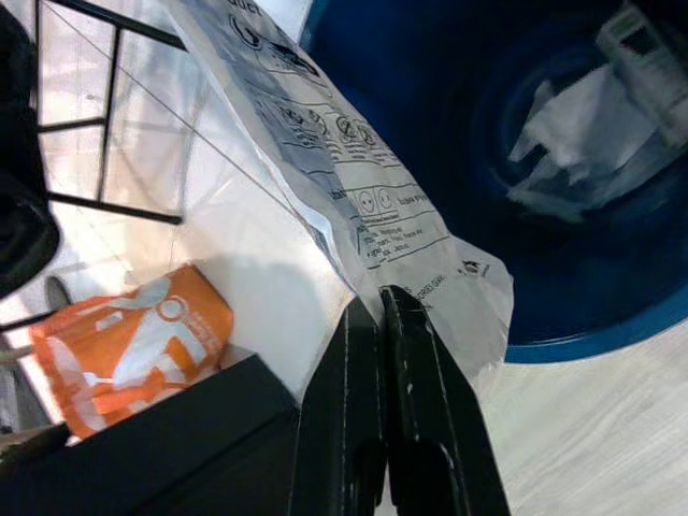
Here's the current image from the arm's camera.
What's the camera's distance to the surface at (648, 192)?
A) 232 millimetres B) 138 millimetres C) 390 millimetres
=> C
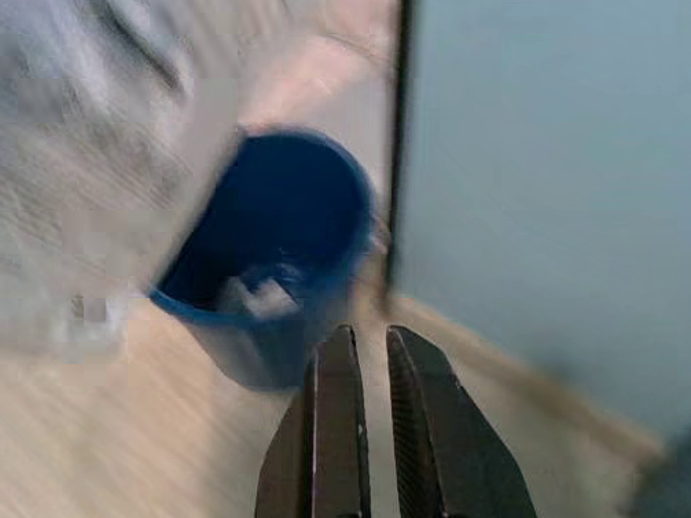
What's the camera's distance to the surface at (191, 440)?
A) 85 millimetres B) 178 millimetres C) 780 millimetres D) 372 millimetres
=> C
